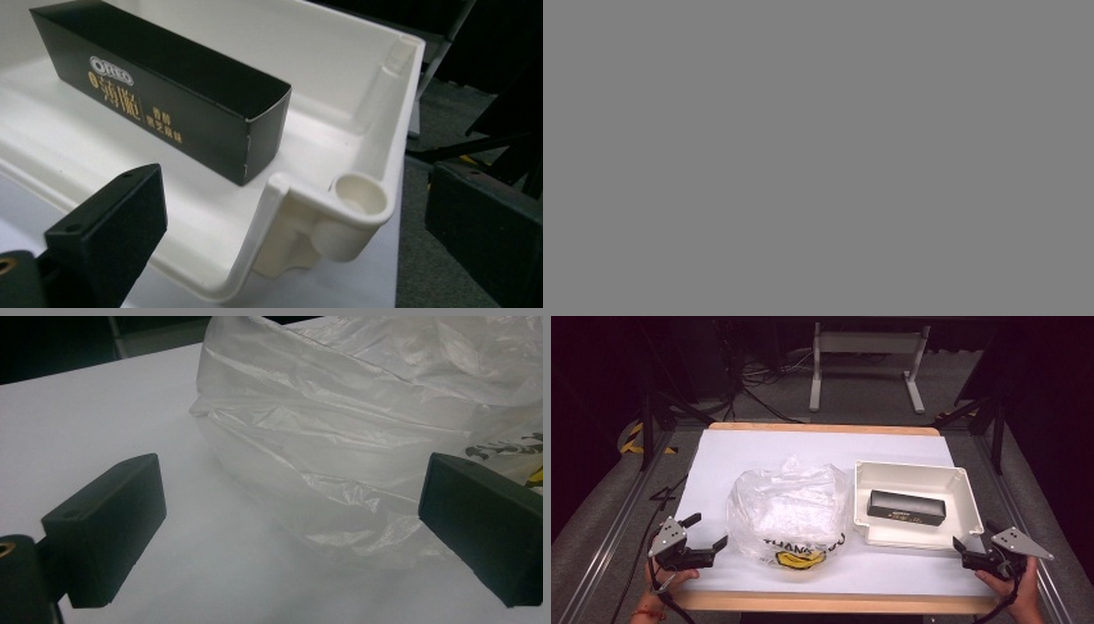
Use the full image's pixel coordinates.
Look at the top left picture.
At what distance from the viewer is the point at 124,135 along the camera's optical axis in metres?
0.200

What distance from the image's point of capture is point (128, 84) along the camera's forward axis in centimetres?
18.1

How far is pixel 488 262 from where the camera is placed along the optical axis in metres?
0.069

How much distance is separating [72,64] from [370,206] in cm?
22.8

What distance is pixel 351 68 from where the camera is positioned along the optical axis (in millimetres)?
241

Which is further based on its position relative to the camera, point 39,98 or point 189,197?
point 39,98

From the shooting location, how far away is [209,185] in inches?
7.14

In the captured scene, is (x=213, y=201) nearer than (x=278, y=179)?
No

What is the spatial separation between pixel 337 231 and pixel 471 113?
230.4 centimetres

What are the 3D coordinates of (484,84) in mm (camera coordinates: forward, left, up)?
(2076, -1562, 510)

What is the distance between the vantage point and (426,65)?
1761mm

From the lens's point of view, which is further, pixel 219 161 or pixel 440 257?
pixel 440 257

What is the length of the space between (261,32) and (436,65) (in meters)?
1.768

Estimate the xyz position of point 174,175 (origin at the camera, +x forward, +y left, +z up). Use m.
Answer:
(0.183, 0.063, -0.013)

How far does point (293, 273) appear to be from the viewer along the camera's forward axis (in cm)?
14.9

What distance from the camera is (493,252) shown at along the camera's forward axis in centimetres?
6.7

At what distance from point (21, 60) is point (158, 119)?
149 millimetres
